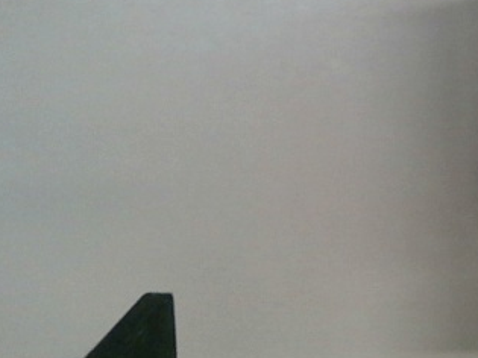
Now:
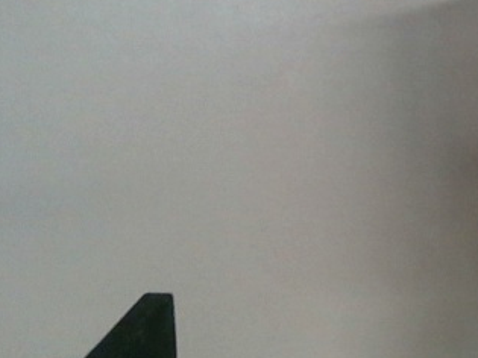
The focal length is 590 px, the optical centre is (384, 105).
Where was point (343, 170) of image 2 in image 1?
[382, 155]
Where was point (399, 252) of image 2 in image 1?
[433, 235]
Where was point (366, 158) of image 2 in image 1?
[404, 143]
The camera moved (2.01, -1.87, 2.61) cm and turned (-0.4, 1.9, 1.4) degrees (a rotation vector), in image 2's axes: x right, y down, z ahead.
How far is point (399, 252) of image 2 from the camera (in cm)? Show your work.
In image 1: (433, 235)
Lens distortion: small
Corrected for the turn = (433, 235) rotated by (0.4, -1.9, -1.4) degrees = (416, 229)
Disparity in y = 229 − 252 = -23 px
Pixels from centre = 229 − 105 = 124 px
Depth = (focal length × move down − pixels from centre × move ahead) / disparity = (590 × (-1.87) − 124 × 2.61) / (-23) = (-1103.3 − 323.64) / (-23) = -1426.94 / (-23) = 62.0 cm
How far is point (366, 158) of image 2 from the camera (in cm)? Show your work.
In image 1: (404, 143)
Lens distortion: small
Corrected for the turn = (404, 143) rotated by (0.4, -1.9, -1.4) degrees = (385, 139)
Disparity in x = 385 − 366 = 19 px
Pixels from centre = 385 − 384 = 1 px
Depth = (focal length × move right − pixels from centre × move ahead) / disparity = (590 × 2.01 − 1 × 2.61) / 19 = (1185.9 − 2.61) / 19 = 1183.29 / 19 = 62.3 cm
